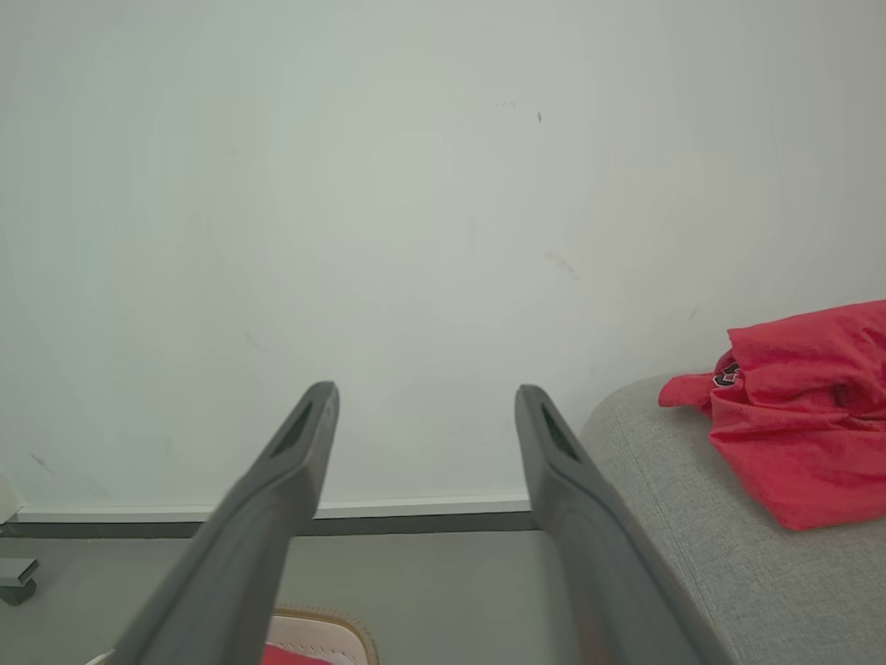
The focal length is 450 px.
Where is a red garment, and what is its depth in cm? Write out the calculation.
Pixel: (837, 393)
Edges: (818, 311), (859, 520)
Apparent span = sqrt((859 - 818)^2 + (520 - 311)^2) = 213 px
Real span ≈ 12.7 cm
Distance from the camera = focal length * real span / apparent span = 450 * 12.7 / 213 = 26.8 cm
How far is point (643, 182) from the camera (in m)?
0.491
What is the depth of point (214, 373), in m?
0.656
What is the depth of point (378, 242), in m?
0.551
